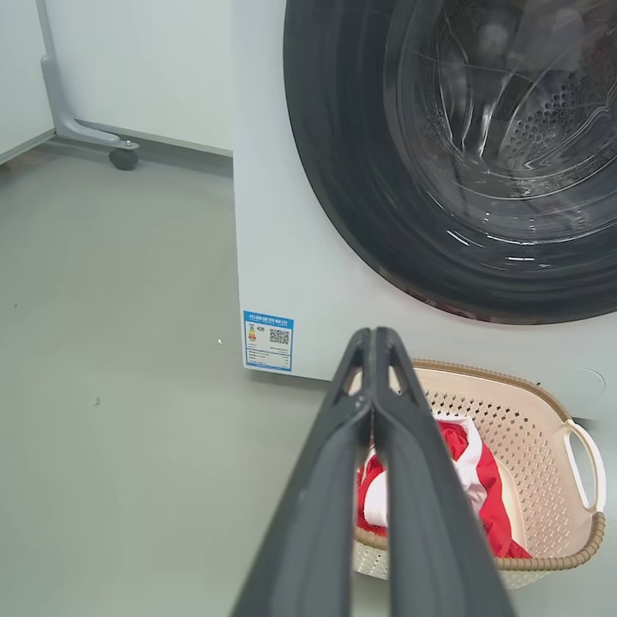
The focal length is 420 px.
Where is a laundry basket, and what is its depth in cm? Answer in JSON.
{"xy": [524, 422], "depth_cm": 55.3}
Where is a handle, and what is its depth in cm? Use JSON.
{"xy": [573, 427], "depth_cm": 49.9}
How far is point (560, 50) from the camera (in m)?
0.383
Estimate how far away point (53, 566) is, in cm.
41.7
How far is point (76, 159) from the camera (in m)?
1.066
